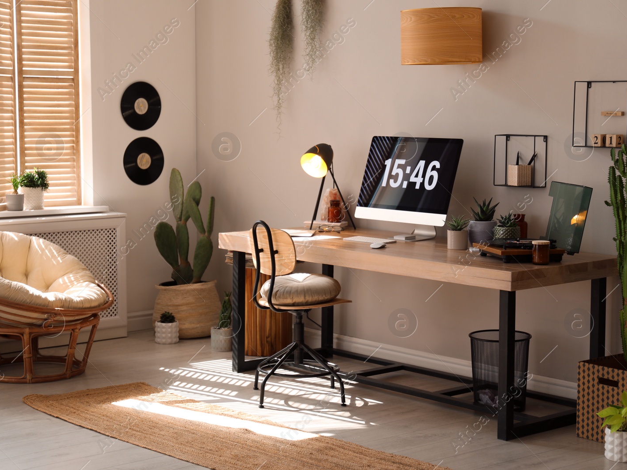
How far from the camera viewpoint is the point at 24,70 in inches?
201

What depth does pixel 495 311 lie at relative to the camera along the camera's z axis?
409 cm

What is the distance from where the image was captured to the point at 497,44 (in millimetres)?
3987

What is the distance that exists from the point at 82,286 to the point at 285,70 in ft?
6.11

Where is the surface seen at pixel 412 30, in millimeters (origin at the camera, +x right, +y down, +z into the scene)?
(491, -1017, 3980)

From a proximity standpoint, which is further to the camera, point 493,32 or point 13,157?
point 13,157

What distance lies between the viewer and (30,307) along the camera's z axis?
13.3 feet

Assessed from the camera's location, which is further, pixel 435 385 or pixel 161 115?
pixel 161 115

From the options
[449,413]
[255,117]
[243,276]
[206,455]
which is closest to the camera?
[206,455]

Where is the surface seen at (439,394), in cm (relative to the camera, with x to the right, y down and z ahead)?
(60, 76, 379)

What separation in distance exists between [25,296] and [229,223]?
74.5 inches

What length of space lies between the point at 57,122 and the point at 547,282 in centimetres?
344

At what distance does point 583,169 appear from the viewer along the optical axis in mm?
3713

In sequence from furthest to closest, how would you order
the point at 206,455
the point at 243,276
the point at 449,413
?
the point at 243,276 → the point at 449,413 → the point at 206,455

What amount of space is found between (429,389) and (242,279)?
46.9 inches

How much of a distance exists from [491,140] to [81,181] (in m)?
2.81

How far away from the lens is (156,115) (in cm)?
562

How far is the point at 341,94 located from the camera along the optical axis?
188 inches

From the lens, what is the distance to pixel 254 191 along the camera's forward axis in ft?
17.9

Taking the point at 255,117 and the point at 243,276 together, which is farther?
the point at 255,117

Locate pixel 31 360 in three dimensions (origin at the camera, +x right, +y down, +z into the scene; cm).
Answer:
(-148, 66, 419)

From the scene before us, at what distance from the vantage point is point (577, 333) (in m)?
3.77

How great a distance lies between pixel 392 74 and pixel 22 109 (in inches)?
93.9
